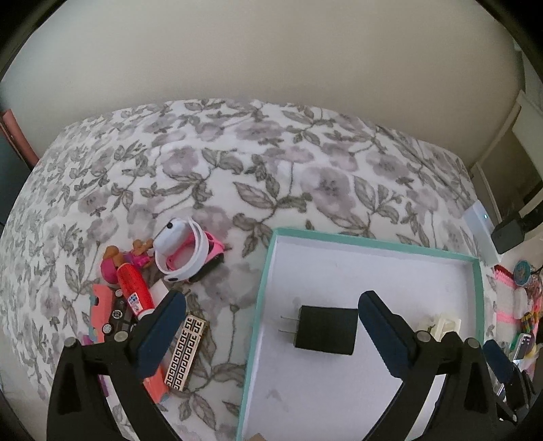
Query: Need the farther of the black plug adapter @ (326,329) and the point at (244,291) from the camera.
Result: the point at (244,291)
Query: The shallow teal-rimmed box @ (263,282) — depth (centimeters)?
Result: about 17.4 cm
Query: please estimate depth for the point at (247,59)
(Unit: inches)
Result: about 11.9 in
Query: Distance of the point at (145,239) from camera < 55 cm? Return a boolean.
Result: true
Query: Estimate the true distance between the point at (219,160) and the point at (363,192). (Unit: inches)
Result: about 7.7 in
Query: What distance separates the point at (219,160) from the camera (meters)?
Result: about 0.262 m
